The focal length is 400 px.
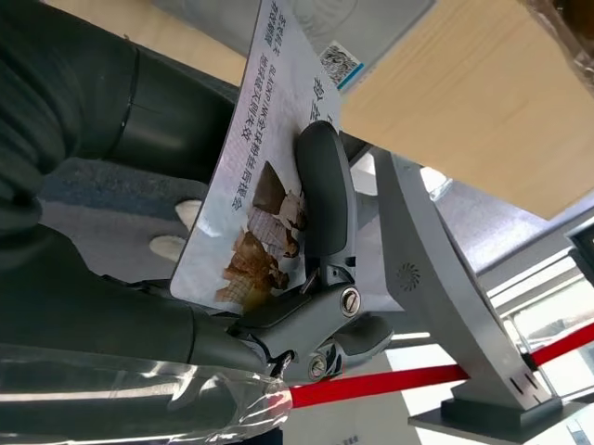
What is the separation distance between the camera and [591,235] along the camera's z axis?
8.968ft

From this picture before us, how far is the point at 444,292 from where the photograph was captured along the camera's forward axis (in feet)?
3.726

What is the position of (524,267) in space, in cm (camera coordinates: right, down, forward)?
(169.3, 33.5, 286.2)

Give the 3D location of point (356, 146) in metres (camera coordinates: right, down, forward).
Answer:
(0.217, -0.276, 1.436)

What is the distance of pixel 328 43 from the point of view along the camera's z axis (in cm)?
18.7

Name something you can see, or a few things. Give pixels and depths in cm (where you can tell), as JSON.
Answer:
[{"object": "ID card", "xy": [253, 184]}, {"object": "reader", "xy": [363, 19], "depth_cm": 18.1}]

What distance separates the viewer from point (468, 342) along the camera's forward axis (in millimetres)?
1062

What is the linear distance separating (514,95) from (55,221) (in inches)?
54.49

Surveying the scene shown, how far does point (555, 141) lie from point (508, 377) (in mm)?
844

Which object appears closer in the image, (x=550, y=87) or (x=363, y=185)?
(x=550, y=87)

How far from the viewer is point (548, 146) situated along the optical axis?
0.381m

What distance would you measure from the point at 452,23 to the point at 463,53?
1.11 inches

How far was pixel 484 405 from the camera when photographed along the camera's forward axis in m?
0.989

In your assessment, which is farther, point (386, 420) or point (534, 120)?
point (386, 420)

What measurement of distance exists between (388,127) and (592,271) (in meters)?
3.226

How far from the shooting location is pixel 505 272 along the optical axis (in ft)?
9.691

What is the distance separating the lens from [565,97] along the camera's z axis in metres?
0.322

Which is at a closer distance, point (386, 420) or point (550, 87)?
point (550, 87)
